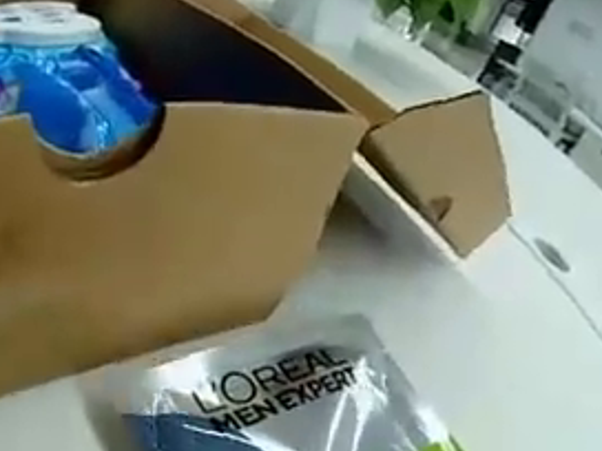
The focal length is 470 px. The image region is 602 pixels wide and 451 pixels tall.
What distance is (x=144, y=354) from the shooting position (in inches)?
5.75

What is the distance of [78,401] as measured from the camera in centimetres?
12.4

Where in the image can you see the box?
[47,246]

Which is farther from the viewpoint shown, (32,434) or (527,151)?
(527,151)

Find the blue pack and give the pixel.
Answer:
(47, 69)

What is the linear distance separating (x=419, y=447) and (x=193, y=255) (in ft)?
0.35

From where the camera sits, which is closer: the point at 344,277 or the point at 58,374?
the point at 58,374

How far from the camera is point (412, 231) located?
0.949 ft

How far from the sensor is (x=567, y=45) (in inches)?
172.40

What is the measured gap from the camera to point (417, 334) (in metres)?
0.21

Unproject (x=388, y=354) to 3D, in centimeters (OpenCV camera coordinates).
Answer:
(3.8, 5.3, 19.0)

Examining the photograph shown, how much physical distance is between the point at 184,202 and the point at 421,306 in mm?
154

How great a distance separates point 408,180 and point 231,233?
7.0cm

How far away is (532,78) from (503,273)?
128.92 inches

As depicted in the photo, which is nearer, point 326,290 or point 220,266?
point 220,266

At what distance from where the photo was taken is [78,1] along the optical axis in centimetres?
30.1

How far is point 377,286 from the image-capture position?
0.23 metres

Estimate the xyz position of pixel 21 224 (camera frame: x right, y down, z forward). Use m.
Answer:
(-0.058, -0.003, 0.086)

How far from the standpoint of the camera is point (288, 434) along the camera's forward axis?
138 mm
